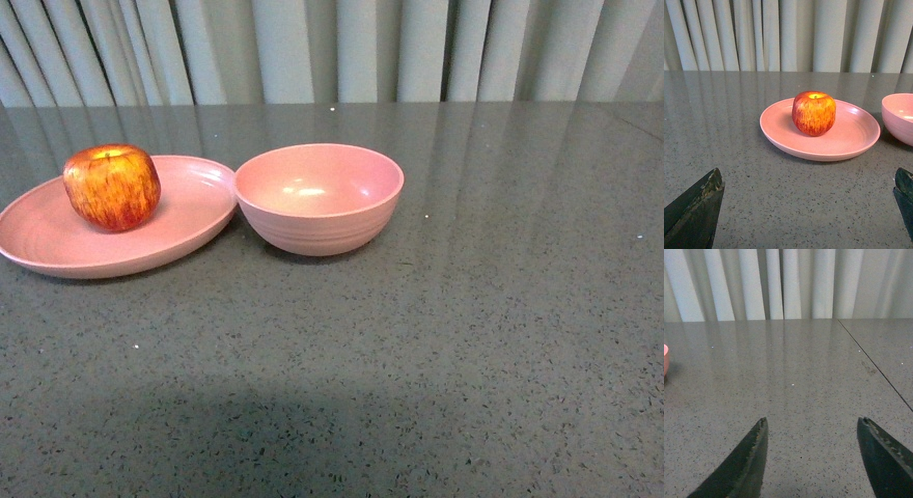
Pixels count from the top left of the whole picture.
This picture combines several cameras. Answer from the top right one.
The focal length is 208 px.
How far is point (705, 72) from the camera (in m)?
0.690
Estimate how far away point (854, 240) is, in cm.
19.2
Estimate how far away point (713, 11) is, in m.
0.619
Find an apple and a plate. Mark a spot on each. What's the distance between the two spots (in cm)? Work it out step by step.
Apple: at (814, 112), depth ≈ 30.6 cm
Plate: at (854, 140), depth ≈ 32.9 cm
Gap across the image ≈ 8.0 cm
Depth gap = 32.9 - 30.6 = 2.3 cm
Distance = sqrt(gap across the image^2 + depth gap^2) = sqrt(8.0^2 + 2.3^2) = 8.3 cm
